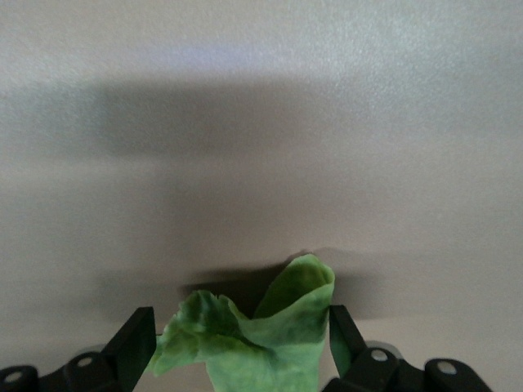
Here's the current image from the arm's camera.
the green lettuce @ x=257, y=338 distance from fingertips	3.0 centimetres
